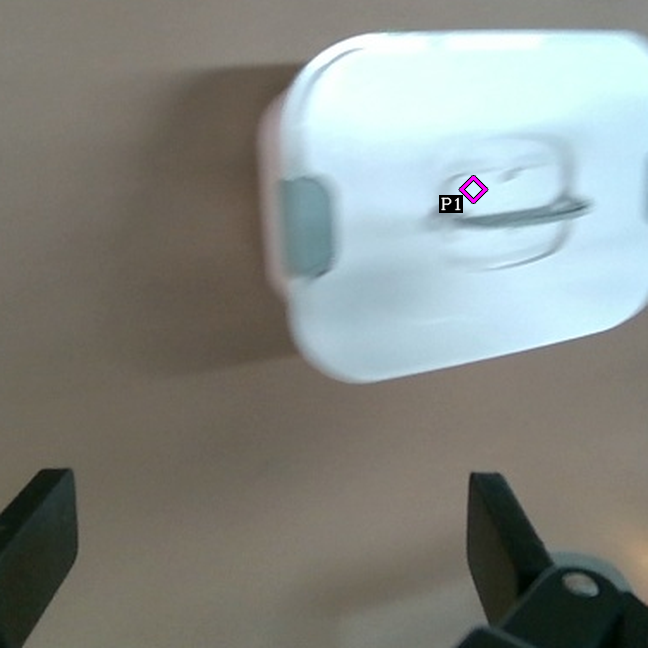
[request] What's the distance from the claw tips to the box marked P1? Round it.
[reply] Roughly 35cm
